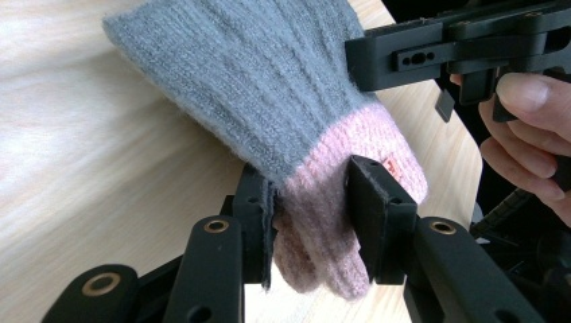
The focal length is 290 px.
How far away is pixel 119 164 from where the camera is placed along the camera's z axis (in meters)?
0.116

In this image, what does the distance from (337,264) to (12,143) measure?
116mm

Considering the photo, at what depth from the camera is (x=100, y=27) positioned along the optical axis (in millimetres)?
129

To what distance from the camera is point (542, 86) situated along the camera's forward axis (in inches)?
4.82

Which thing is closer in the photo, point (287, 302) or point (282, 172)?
point (282, 172)

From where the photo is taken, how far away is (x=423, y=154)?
0.845ft

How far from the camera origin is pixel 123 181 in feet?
0.379

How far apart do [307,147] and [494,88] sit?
13.7 cm

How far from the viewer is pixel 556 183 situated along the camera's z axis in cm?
16.0

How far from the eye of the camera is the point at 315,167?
0.088m

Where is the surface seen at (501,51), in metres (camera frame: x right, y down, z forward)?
(0.085, -0.043, 0.114)

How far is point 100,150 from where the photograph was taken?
0.374 feet

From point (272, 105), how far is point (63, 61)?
0.093 m

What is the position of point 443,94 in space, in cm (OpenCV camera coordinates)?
(17.3, -7.3, 31.8)

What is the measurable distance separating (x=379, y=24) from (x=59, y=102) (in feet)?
0.907

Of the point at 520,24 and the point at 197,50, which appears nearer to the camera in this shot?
the point at 197,50

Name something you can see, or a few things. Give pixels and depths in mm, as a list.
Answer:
- pink cuff (317, 222): 85 mm

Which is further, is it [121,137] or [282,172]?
[121,137]
